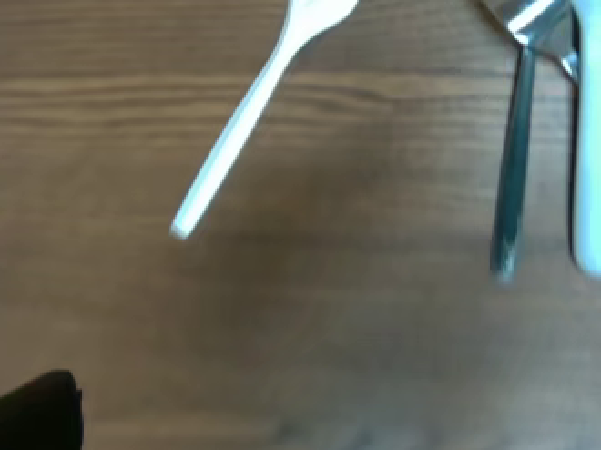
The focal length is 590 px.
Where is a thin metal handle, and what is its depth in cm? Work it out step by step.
Location: (512, 173)
Edge pixels: (501, 279), (527, 47)
Size in pixels = √((527 − 501)² + (279 − 47)²) = 233 px
Physical size ≈ 9.9 cm
Distance from the camera = focal length × physical size ÷ size in pixels = 590 × 9.9 ÷ 233 = 25.1 cm
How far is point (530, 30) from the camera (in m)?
0.233
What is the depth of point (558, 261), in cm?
25.3
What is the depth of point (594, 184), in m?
0.238
